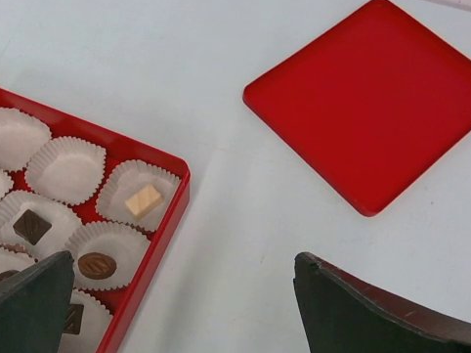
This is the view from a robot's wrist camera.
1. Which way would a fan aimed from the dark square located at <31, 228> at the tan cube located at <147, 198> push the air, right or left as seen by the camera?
right
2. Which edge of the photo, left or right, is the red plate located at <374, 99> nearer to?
right
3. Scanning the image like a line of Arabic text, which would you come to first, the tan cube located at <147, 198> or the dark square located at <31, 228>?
the tan cube
